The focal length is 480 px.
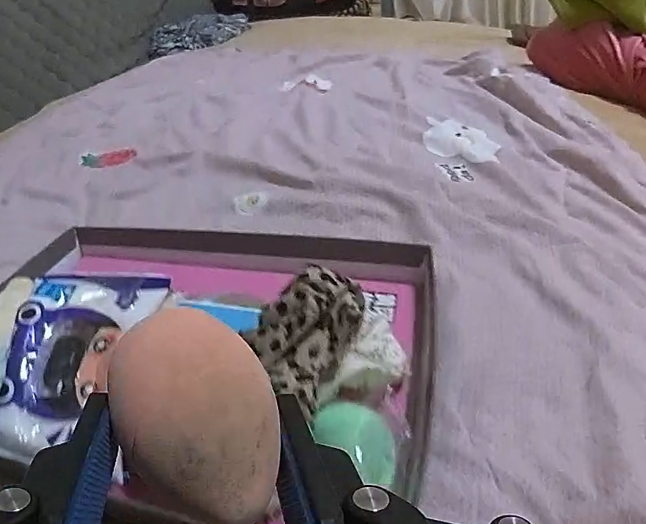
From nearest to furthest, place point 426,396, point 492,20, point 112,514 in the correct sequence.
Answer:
point 112,514
point 426,396
point 492,20

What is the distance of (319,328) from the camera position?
0.187 m

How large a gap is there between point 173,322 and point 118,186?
432 mm

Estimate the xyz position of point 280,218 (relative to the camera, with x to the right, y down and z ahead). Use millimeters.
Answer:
(-36, -38, 421)

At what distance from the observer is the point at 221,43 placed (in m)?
1.317

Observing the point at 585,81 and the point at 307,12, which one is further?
the point at 307,12

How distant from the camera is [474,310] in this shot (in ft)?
1.033

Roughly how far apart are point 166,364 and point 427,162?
0.441 meters

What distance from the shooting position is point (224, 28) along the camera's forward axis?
136.0 centimetres

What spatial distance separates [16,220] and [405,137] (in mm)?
445

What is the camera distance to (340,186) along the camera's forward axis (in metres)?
0.452

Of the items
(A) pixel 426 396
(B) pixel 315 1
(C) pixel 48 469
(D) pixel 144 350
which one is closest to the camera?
(C) pixel 48 469

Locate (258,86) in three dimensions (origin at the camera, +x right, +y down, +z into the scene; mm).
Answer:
(-94, -284, 746)

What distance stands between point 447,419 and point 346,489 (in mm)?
178

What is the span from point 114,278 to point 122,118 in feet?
1.694

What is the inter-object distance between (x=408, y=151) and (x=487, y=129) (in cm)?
13.2

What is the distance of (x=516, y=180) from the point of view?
0.459 metres

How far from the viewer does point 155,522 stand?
0.169 meters

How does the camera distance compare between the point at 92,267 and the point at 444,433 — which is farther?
the point at 92,267

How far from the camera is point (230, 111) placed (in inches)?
25.38

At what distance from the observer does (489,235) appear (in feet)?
1.247

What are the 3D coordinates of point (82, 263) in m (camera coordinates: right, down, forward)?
(-0.205, 0.000, 0.381)

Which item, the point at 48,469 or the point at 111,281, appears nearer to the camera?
the point at 48,469
